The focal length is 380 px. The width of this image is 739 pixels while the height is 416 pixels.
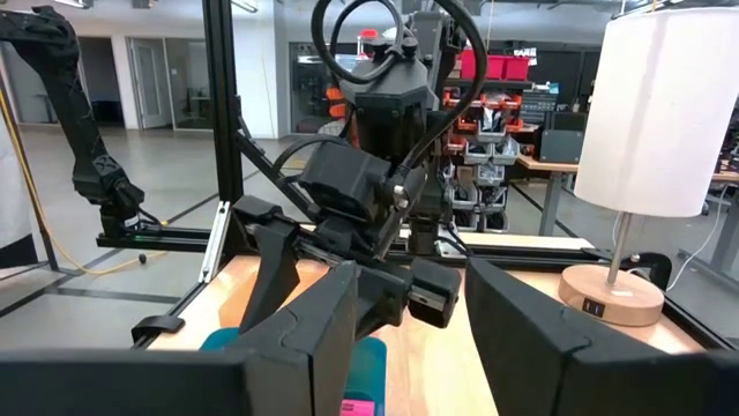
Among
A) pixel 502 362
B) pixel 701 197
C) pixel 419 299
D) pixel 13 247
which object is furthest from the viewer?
pixel 13 247

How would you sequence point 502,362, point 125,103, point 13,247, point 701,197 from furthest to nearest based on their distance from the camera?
point 125,103
point 13,247
point 701,197
point 502,362

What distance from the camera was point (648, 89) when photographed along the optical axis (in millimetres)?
446

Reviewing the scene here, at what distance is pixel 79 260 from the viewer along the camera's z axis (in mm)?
2420

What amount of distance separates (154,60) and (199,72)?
1.902 ft

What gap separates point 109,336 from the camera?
5.535ft

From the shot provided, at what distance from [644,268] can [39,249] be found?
304.3cm

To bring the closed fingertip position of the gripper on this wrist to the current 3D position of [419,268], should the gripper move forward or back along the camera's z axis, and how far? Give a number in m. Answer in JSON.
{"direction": "forward", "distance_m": 0.137}

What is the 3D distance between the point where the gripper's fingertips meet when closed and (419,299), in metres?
0.153

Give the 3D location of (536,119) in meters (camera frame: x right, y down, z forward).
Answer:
(1.145, -0.627, 2.579)

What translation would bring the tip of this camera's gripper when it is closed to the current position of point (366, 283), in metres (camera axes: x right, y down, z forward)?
(-0.014, 0.030, 0.136)

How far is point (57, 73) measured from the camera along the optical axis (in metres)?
0.596

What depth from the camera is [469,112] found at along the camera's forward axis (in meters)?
2.221

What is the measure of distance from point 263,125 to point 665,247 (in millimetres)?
4490

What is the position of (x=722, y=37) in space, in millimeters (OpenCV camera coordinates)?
(392, -192, 413)

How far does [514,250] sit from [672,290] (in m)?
2.277

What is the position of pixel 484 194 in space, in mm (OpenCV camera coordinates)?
(710, -95, 2350)

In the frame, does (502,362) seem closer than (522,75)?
Yes

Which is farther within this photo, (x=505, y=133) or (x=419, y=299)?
(x=505, y=133)

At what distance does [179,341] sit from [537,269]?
0.598 metres

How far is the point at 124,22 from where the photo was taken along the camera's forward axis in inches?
182.60

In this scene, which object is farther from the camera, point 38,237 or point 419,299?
point 38,237

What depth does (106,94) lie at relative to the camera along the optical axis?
4874 mm

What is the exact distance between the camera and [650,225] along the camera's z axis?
10.557 ft

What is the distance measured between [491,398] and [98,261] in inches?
110.09

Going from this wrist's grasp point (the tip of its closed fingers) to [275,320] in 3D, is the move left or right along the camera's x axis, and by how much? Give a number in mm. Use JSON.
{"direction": "left", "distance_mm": 28}

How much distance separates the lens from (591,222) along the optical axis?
3.146 m
